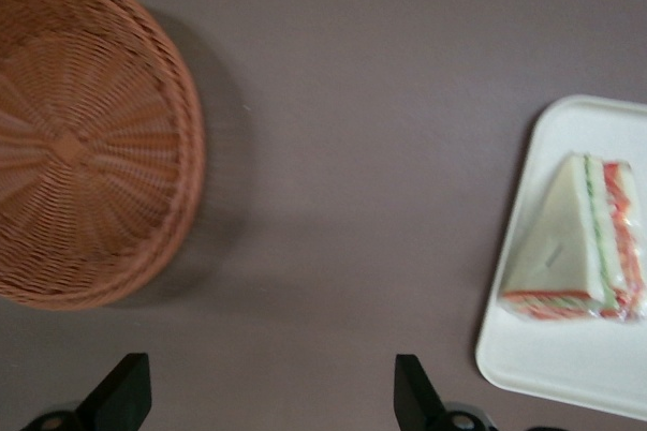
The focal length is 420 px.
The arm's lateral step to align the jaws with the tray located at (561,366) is 247 mm right.
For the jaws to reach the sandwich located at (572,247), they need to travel 214 mm right, 12 mm up and 152 mm forward.
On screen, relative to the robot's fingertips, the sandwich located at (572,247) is higher.
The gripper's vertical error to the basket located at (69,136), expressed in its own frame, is 98 mm up.
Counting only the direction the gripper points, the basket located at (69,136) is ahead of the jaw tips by 250 mm.
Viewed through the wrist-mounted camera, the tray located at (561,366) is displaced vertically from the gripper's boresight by 110 mm down.
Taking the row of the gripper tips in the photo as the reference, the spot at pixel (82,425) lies below it.
